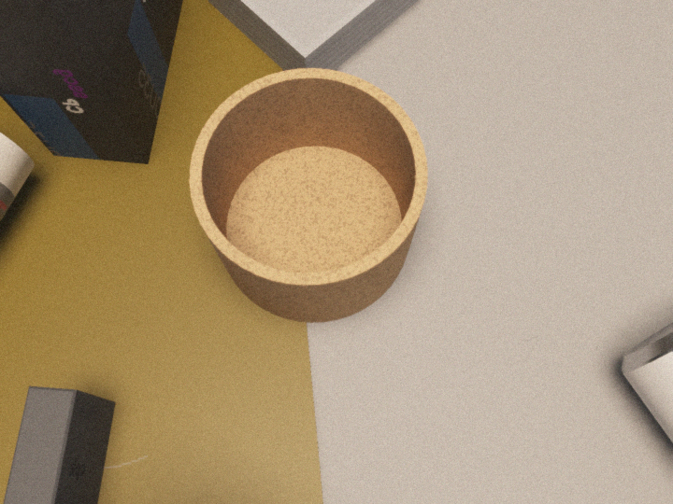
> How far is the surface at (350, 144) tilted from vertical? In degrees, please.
0°
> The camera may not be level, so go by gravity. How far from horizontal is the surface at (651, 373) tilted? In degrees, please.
69°
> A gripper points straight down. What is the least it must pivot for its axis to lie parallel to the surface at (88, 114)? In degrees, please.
0°
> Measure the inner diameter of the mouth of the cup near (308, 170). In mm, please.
73 millimetres
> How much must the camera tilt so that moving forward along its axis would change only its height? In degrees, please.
19°
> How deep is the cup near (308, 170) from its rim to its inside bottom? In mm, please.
52 millimetres
